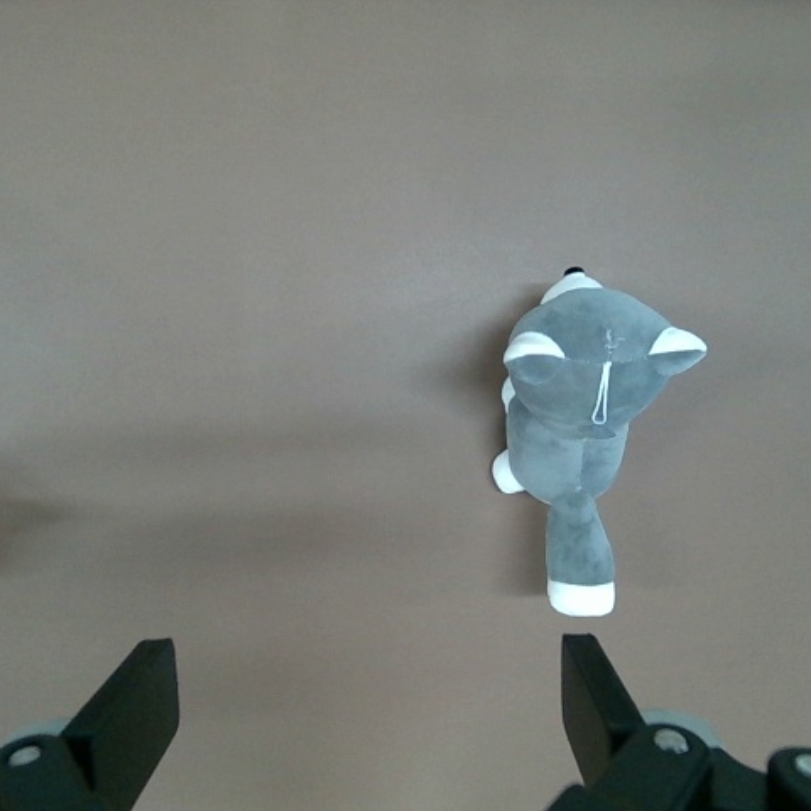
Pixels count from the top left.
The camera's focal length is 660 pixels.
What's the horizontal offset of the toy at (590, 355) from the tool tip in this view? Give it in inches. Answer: right 5.3 inches
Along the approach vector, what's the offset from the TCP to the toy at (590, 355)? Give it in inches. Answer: about 11.5 inches
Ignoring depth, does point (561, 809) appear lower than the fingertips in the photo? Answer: yes
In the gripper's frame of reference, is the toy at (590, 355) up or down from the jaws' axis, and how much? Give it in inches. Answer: up 2.5 inches
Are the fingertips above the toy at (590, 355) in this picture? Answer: no
